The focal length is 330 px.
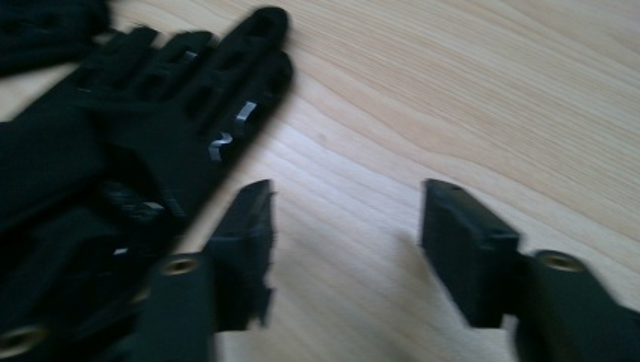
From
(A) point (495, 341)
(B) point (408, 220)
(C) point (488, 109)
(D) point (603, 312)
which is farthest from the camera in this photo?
(C) point (488, 109)

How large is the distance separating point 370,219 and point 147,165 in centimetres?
8.4

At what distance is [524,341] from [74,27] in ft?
0.731

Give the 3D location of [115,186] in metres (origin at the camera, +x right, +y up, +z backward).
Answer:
(-0.073, -0.002, -0.117)

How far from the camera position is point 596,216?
0.395ft

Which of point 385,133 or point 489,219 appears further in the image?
point 385,133

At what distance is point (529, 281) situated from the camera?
6.4 cm

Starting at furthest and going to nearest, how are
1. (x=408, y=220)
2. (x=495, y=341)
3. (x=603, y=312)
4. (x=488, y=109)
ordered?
(x=488, y=109) → (x=408, y=220) → (x=495, y=341) → (x=603, y=312)

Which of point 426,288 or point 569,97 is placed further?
point 569,97

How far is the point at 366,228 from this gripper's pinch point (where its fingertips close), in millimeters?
14

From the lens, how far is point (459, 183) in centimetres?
12.8

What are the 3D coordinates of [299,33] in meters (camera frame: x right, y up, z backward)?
(-0.010, 0.078, -0.173)

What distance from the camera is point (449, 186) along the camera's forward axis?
90mm

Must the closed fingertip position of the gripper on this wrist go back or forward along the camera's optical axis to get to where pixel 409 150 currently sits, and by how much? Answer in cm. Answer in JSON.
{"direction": "forward", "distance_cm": 2.4}

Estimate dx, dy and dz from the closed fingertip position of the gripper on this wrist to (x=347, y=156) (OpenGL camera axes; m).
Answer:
(0.003, 0.019, -0.023)

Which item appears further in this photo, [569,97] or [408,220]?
[569,97]

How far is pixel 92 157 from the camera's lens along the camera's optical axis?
0.115 metres

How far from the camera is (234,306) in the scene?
0.236 feet

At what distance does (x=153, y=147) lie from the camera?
4.75 inches

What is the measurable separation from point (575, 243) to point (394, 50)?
11.4cm

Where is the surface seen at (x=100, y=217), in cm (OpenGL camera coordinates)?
(-7.3, -1.2, -10.9)

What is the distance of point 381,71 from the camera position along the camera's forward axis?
158mm

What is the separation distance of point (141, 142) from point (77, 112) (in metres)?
0.025

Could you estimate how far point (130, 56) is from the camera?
0.477 feet

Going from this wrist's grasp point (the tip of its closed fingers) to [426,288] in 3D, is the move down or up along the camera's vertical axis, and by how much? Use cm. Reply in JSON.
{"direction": "down", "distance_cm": 2.8}

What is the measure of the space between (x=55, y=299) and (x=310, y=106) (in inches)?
4.49

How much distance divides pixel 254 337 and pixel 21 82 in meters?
0.167
